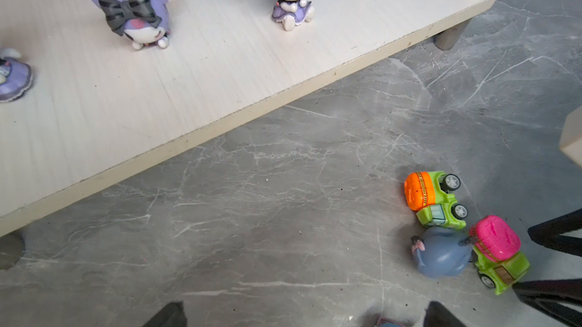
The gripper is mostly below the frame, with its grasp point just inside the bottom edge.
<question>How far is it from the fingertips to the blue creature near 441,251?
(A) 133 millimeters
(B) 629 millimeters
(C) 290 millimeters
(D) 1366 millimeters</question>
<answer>(A)</answer>
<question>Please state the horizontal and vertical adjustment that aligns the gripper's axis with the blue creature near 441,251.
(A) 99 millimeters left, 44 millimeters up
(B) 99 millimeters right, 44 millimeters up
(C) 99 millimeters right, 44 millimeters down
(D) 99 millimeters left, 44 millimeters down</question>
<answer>(C)</answer>
